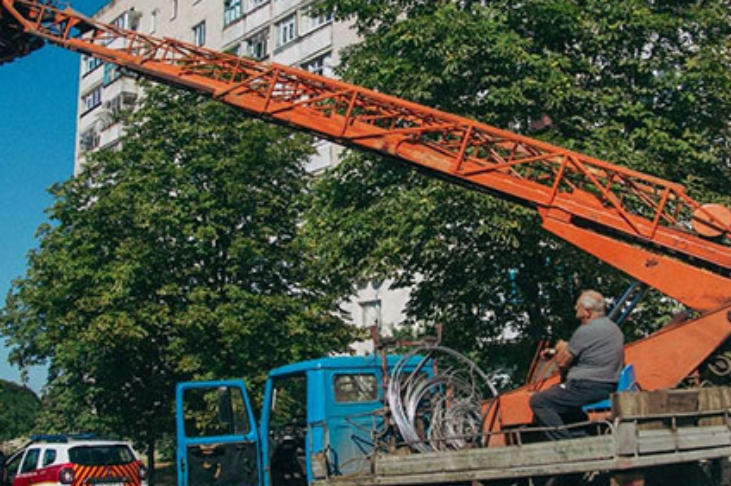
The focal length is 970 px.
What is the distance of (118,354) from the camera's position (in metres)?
25.7

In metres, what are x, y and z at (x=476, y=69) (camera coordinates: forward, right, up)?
(15.45, 1.78, 2.77)

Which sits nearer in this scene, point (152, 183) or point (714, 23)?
point (714, 23)

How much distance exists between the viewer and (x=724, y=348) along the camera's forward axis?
8.68 meters

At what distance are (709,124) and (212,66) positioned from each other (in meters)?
7.96

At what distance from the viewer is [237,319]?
2336cm

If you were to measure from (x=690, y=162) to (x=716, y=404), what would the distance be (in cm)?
744

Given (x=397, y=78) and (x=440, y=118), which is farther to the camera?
(x=397, y=78)

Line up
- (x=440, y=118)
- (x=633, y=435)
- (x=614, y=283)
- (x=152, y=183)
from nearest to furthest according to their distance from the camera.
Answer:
(x=633, y=435) → (x=440, y=118) → (x=614, y=283) → (x=152, y=183)

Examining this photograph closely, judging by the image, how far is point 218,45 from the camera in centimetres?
4658

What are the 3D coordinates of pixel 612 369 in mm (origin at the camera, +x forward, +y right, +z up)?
(8089, 2058, -1054)

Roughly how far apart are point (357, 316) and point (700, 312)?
27.9m

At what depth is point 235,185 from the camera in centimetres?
2506

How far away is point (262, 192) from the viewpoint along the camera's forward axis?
84.5 ft

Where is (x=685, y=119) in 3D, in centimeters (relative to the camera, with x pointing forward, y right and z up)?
(1532, 509, 196)

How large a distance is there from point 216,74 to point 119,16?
48439 mm

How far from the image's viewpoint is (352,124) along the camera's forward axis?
11081mm

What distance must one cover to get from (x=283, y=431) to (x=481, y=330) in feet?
20.3

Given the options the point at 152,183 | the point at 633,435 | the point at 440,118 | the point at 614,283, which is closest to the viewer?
the point at 633,435

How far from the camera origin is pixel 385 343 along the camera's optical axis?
1030 cm

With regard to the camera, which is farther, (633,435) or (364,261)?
(364,261)

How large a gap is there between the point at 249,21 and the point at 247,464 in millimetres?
36342

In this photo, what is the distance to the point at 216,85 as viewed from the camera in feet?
38.4
